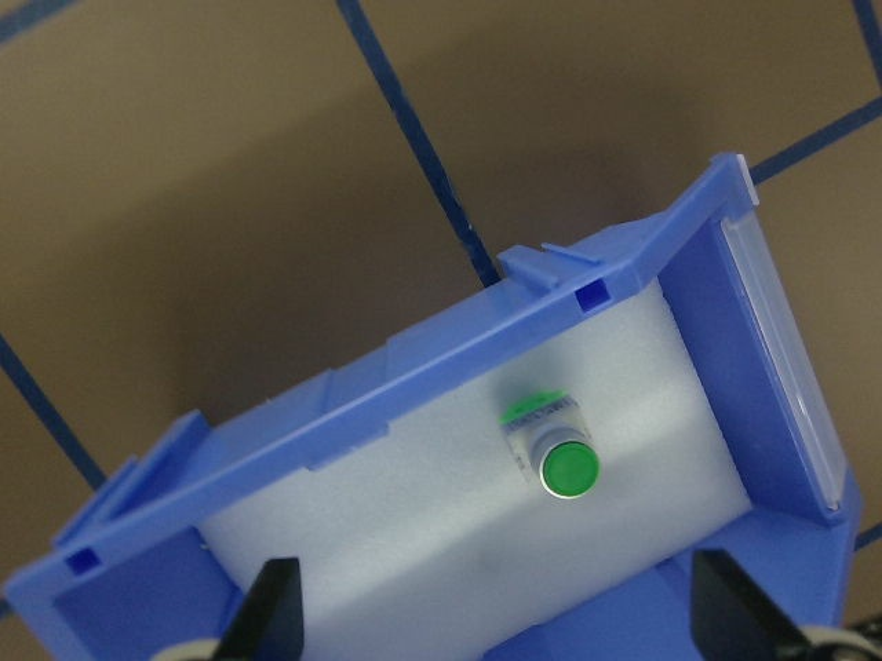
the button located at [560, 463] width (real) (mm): 28
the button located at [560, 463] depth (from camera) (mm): 310
